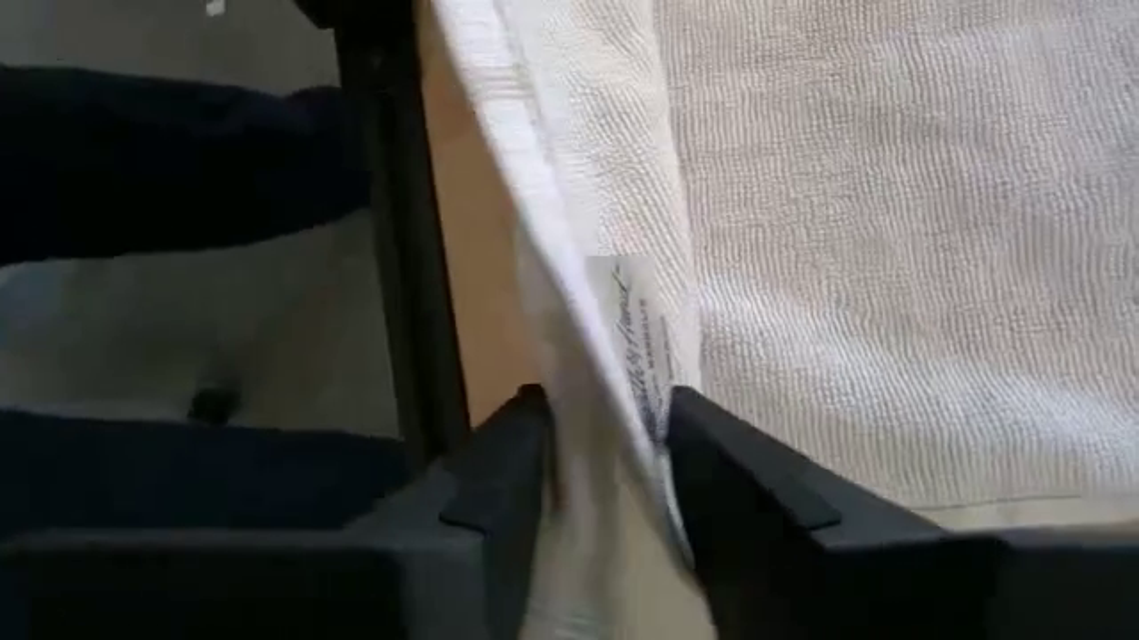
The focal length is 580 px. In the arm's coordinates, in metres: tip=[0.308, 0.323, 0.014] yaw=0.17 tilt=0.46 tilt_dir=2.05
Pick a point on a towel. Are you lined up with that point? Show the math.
Towel: at (855, 232)
Where the gripper would land: (636, 405)
Offset right in the picture ≈ 0.055 m
Offset up in the picture ≈ 0.044 m
Picture right, in the arm's axes = (cos(yaw), sin(yaw)) = (cos(0.17), sin(0.17)) = (0.986, 0.169)
Picture up, in the arm's axes = (-sin(yaw), cos(yaw)) = (-0.169, 0.986)
Move = offset right * picture right + offset up * picture up = 0.055 * (0.986, 0.169) + 0.044 * (-0.169, 0.986) = (0.047, 0.053) m
Target = tip + move = (0.308, 0.323) + (0.047, 0.053) = (0.355, 0.376) m
Length of the move = sqrt(0.047^2 + 0.053^2) = 0.071 m
Lined up (within 0.02 m)? 0.071 >= 0.02, so no
